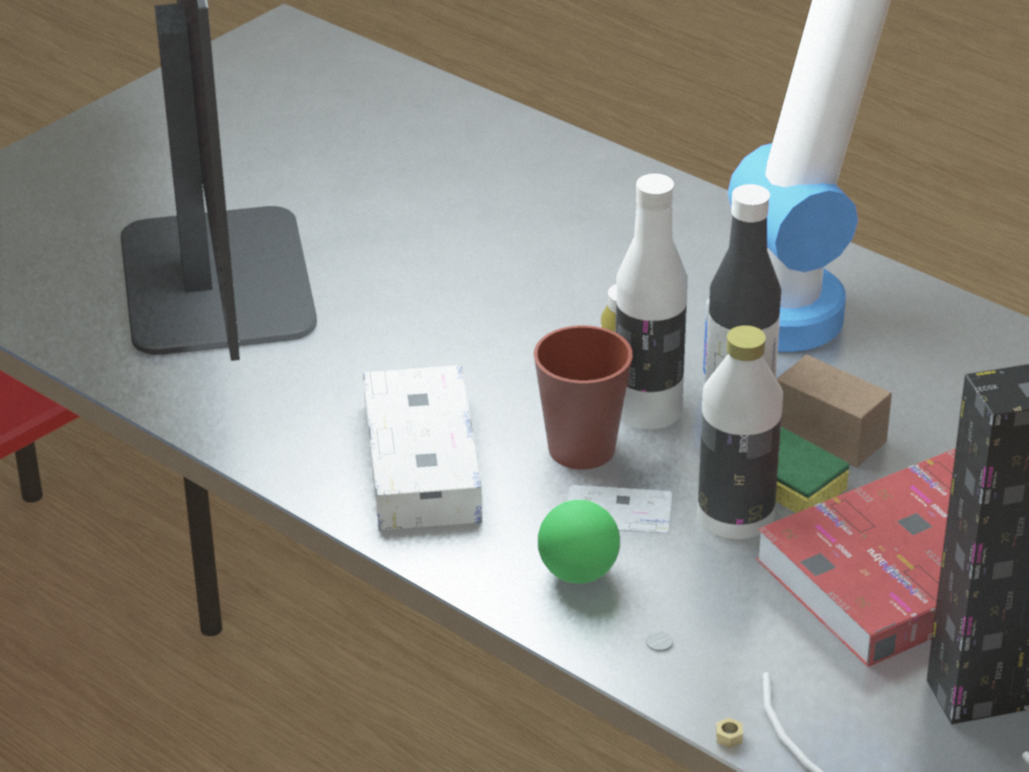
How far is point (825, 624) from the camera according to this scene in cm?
192.7

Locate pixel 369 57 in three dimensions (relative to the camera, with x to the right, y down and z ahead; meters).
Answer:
(-0.157, -0.356, 2.667)

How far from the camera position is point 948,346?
7.307ft

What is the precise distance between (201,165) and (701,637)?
65.8cm

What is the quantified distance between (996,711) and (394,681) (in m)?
1.302

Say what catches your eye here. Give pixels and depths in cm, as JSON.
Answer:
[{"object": "box", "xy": [834, 410], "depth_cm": 207.0}, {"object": "bottle", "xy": [740, 440], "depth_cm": 195.3}]

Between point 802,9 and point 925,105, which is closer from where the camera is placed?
point 925,105

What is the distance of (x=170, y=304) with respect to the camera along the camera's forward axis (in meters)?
2.274

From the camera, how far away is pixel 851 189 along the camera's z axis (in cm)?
394.0

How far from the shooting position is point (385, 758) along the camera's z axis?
2.928 meters

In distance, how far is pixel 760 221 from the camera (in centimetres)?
200.5

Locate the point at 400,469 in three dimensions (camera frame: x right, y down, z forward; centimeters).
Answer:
(-9.4, 6.9, 202.8)

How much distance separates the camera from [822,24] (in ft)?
6.810

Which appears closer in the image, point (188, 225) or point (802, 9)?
point (188, 225)

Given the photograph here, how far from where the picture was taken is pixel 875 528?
1972mm

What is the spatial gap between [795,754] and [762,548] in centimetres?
22.1

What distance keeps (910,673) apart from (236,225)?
2.775 feet

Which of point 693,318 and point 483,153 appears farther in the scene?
point 483,153
